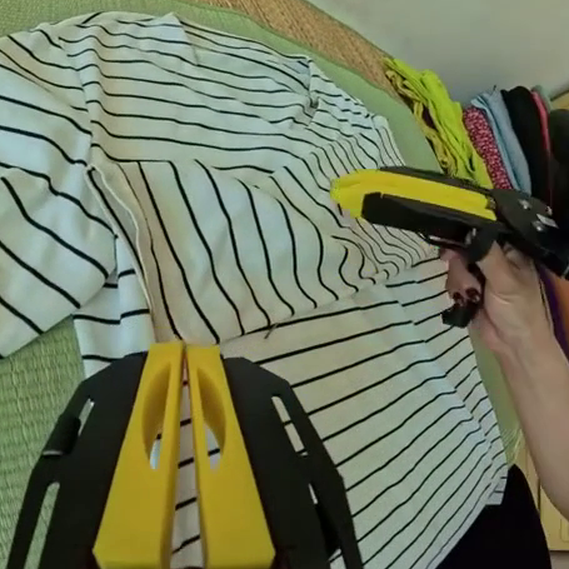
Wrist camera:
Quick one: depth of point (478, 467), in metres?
0.471 metres
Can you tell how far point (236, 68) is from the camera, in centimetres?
41.3 centimetres
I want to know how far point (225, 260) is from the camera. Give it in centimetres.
28.3 centimetres
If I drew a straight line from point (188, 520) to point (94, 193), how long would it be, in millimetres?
238 millimetres
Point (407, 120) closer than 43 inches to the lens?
yes
